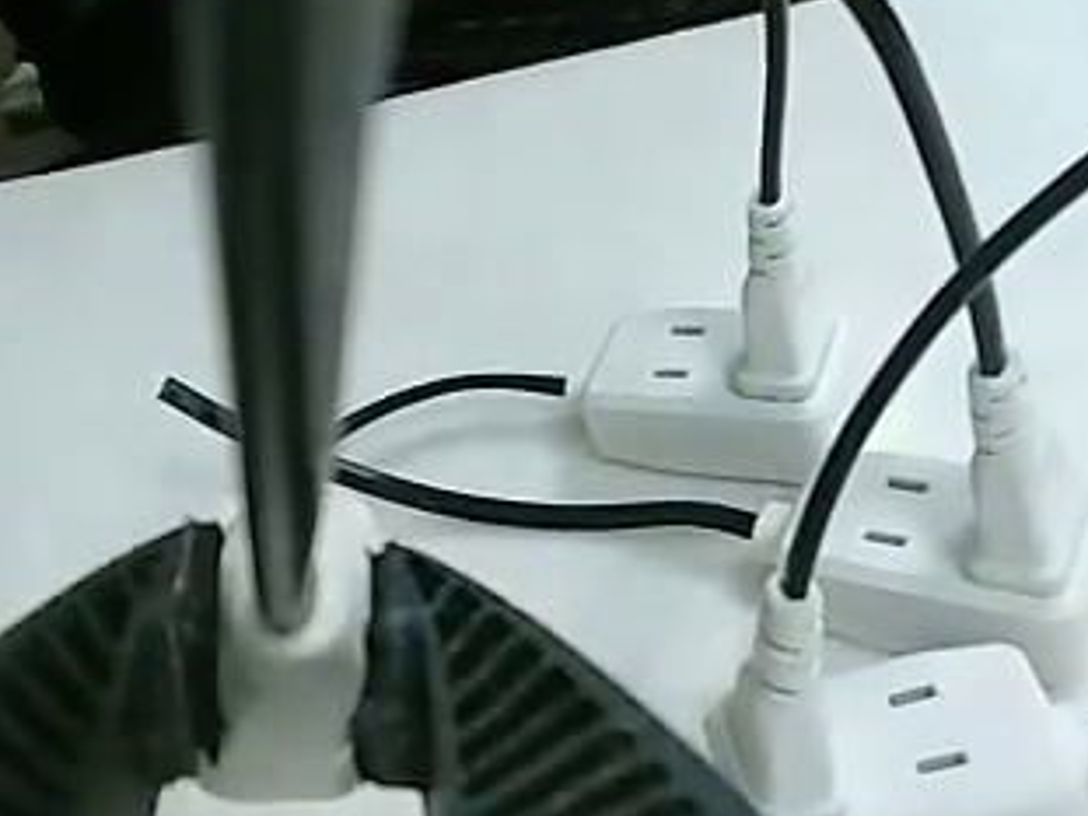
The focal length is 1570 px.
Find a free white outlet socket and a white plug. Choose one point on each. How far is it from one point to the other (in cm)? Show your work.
Free white outlet socket: at (659, 404), depth ~ 30.8 cm
White plug: at (984, 551), depth ~ 25.0 cm
Difference in the image plane ~ 4.5 cm
Depth difference = 30.8 - 25.0 = 5.8 cm
Distance = sqrt(difference in the image plane**2 + depth difference**2) = sqrt(4.5**2 + 5.8**2) = 7.3 cm
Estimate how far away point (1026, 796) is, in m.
0.229
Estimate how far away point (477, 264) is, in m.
0.390
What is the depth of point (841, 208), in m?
0.357
